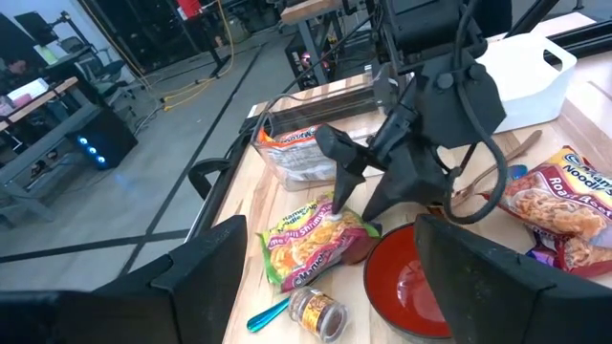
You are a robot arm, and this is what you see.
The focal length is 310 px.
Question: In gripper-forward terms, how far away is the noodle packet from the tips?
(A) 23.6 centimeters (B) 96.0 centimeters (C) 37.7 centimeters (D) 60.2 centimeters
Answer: (A) 23.6 centimeters

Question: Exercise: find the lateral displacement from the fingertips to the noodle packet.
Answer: Left: 0.7 centimeters.

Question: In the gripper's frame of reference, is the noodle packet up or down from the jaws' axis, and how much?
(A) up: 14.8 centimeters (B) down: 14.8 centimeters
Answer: (B) down: 14.8 centimeters

